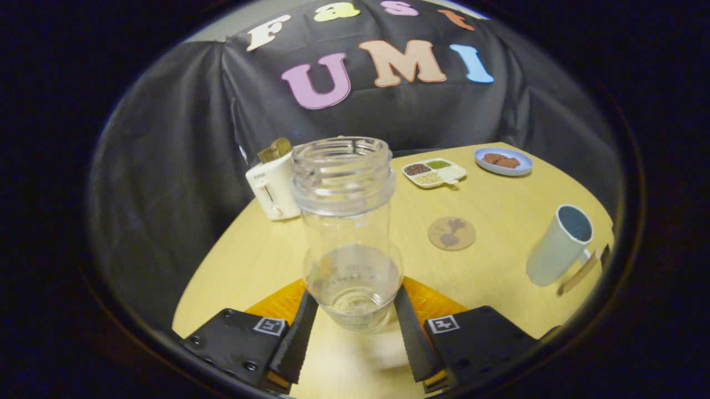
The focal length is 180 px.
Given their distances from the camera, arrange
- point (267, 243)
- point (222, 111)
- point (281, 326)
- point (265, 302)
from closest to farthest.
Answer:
point (281, 326), point (265, 302), point (267, 243), point (222, 111)

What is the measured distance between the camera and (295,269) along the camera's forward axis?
27.3 cm

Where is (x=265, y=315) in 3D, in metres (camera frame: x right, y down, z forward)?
(-0.054, 0.072, 0.075)

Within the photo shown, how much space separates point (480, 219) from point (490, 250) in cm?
7.9

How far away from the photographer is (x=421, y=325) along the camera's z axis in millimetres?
71

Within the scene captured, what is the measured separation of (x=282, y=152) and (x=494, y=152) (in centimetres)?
64.7

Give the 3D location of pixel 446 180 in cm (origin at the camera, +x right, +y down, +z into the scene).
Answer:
(20.0, -6.9, 38.4)

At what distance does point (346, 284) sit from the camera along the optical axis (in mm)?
98

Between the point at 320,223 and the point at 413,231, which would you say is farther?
the point at 413,231

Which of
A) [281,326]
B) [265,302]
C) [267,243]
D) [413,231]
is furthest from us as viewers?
[267,243]

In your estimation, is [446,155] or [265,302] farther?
[446,155]

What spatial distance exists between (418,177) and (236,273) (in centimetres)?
47.5

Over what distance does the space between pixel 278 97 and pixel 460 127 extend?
2.540 ft

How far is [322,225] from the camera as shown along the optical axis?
0.076 m

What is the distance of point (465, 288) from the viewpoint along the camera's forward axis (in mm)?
182

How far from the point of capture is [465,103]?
1.834 feet

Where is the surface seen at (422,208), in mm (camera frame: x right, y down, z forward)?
(121, 4, 341)

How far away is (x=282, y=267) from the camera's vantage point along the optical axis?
0.919ft

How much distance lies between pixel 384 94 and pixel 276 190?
0.569 metres

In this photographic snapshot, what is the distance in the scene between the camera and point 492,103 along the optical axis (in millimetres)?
535

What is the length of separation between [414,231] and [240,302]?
0.336 metres

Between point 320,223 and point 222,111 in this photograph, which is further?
point 222,111

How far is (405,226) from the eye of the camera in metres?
0.308
